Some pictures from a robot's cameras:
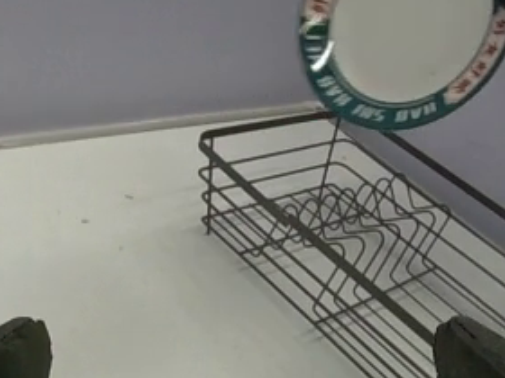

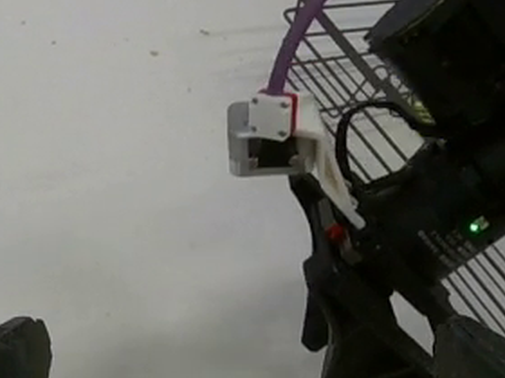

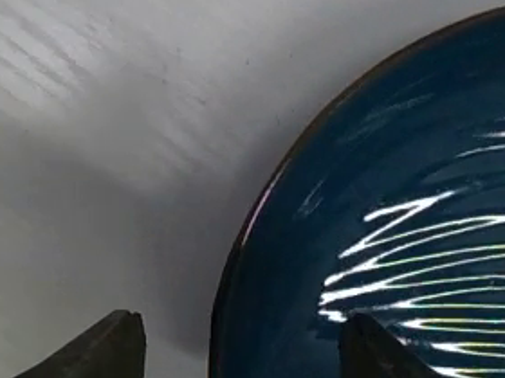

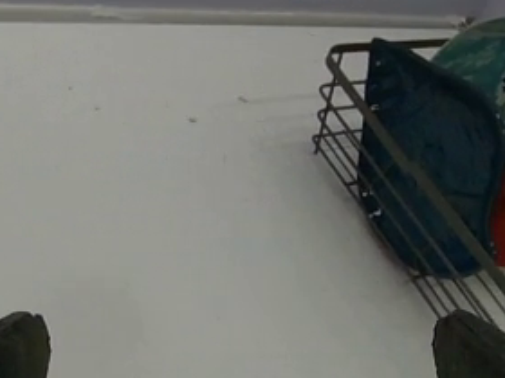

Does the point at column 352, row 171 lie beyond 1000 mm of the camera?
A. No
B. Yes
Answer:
A
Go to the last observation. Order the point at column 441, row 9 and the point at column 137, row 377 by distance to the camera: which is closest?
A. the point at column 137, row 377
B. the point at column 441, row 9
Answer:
A
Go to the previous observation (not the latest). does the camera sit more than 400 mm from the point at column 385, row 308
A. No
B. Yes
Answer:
A
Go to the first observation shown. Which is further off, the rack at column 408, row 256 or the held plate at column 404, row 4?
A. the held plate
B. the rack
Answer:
B
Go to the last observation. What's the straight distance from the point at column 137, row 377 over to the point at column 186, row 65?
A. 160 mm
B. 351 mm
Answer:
B
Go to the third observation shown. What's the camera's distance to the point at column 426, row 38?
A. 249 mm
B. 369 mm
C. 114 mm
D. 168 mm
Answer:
D
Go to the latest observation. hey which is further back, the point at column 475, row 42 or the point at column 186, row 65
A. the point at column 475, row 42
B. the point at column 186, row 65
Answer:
B
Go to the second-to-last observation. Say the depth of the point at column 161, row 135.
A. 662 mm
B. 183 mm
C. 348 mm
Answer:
B
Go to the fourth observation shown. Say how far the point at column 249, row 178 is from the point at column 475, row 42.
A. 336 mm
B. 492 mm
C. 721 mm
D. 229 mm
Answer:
D
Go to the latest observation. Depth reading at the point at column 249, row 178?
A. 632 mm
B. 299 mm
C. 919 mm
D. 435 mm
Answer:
A
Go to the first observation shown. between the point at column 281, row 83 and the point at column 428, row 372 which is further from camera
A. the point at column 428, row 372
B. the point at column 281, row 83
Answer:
B
